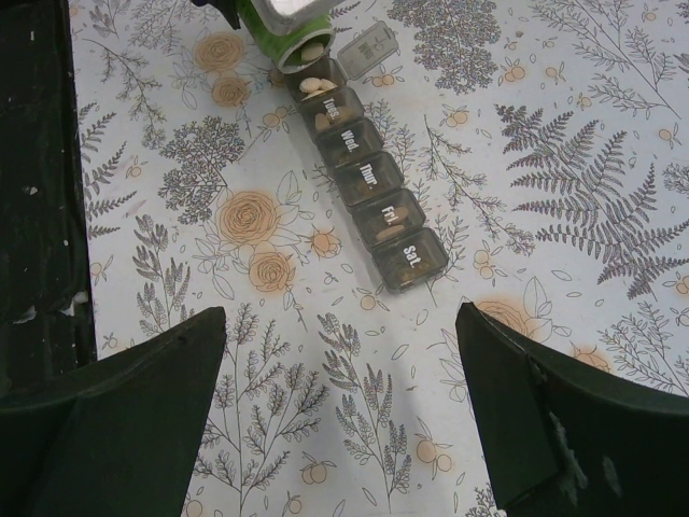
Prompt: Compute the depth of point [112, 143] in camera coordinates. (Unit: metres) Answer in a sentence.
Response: It's 0.304 meters away.

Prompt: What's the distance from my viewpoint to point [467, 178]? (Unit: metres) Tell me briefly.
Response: Maybe 0.283 meters.

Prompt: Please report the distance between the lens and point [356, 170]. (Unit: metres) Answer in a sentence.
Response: It's about 0.262 meters away.

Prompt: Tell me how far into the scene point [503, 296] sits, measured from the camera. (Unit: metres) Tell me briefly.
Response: Depth: 0.256 meters.

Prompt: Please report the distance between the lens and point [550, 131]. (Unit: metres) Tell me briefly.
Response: 0.292 meters, roughly.

